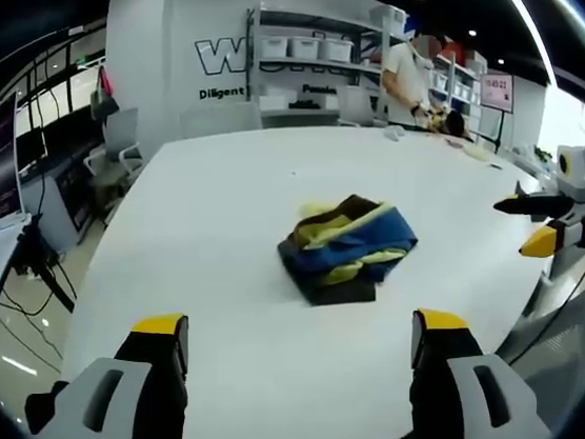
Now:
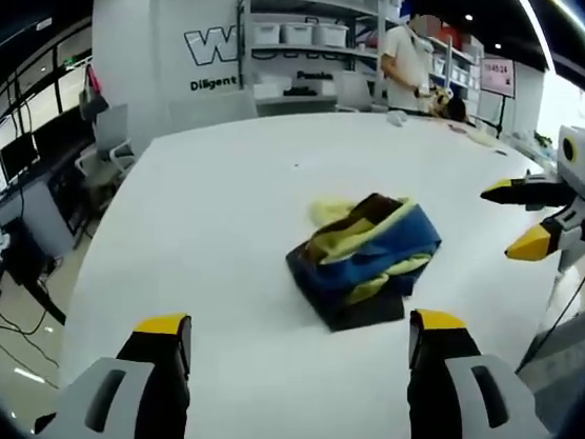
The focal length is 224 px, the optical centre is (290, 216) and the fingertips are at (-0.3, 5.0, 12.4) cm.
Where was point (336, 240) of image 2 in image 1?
[318, 231]
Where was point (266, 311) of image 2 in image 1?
[257, 293]
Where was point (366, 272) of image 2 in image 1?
[342, 257]
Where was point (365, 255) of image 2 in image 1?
[340, 243]
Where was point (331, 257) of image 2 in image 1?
[313, 244]
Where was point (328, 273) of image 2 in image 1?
[309, 256]
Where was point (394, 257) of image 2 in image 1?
[367, 248]
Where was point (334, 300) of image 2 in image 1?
[313, 279]
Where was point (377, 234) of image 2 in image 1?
[353, 228]
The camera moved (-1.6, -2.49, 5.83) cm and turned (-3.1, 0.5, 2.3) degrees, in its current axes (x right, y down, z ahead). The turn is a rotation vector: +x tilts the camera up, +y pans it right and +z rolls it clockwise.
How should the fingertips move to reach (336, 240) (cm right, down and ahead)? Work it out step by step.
In image 1: (318, 231)
Lens distortion: small
Without the rotation = (318, 231) rotated by (3.1, -0.5, -2.3) degrees = (316, 218)
Shift in y = 218 − 240 = -22 px
Pixels from centre = 218 − 216 = 2 px
Depth = (focal length × move down − pixels from centre × move ahead) ÷ shift = (224 × (-2.49) − 2 × 5.83) ÷ (-22) = (-557.76 − 11.66) ÷ (-22) = -569.42 ÷ (-22) = 25.9 cm
Right of the camera ≈ 5.5 cm
Down from the camera ≈ 2.9 cm
From the fingertips = (right, down, depth) − fingertips = (5.5, 2.9, 25.9) − (-0.3, 5.0, 12.4) = (5.8, -2.1, 13.5) cm
Would the fingertips close on that exact spot? no
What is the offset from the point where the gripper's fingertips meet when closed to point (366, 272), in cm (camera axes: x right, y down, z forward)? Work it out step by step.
In image 1: (342, 257)
Lens distortion: small
Without the rotation = (342, 257) rotated by (3.1, -0.5, -2.3) degrees = (341, 242)
Shift in y = 242 − 272 = -30 px
Pixels from centre = 242 − 216 = 26 px
Depth = (focal length × move down − pixels from centre × move ahead) ÷ shift = (224 × (-2.49) − 26 × 5.83) ÷ (-30) = (-557.76 − 151.58) ÷ (-30) = -709.34 ÷ (-30) = 23.6 cm
Right of the camera ≈ 8.6 cm
Down from the camera ≈ 6.3 cm
From the fingertips = (right, down, depth) − fingertips = (8.6, 6.3, 23.6) − (-0.3, 5.0, 12.4) = (8.9, 1.3, 11.2) cm
Would the fingertips close on that exact spot? no
